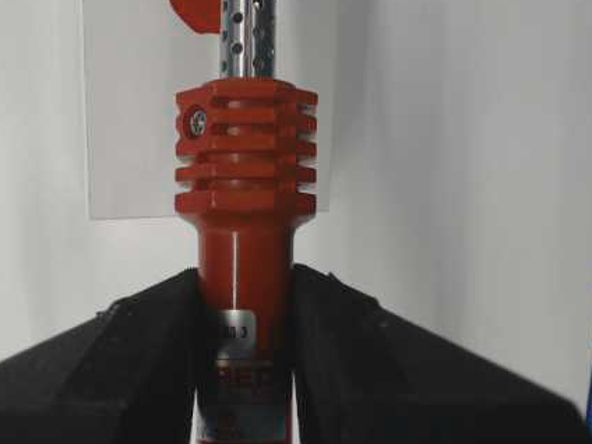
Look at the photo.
Which is farther from the spot the photo was taken from, the soldering iron located at x=243, y=252 or the point at x=70, y=221? Use a full sentence. Answer: Measured from the camera, the farther of the soldering iron located at x=243, y=252 and the point at x=70, y=221 is the point at x=70, y=221.
Tell me the distance between the camera and the point at x=337, y=312. In inches, please. Use a full sentence. Answer: The camera sees the point at x=337, y=312 at a depth of 4.7 inches.
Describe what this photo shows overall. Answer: A tool with a red plastic handle and a perforated metal shaft, which looks like a soldering iron, is held upright between two dark gripper fingers. Behind it is a pale, whitish surface with a lighter rectangular sheet on it and part of a red shape near the top. A bit of something blue shows at the right edge.
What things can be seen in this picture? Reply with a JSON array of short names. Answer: ["red-handled soldering iron", "dark gripper fingers", "pale rectangular sheet", "red shape", "whitish surface", "blue item at the right edge"]
Looking from the camera, how much further away is the point at x=397, y=286 than the point at x=286, y=408? In inches, please. Use a full sentence. Answer: The depth gap between the point at x=286, y=408 and the farther point at x=397, y=286 is 4.2 inches.
How far back from the lens is the point at x=359, y=50? In inches, please. Use a full sentence. Answer: The point at x=359, y=50 appears at a camera distance of 9.1 inches.
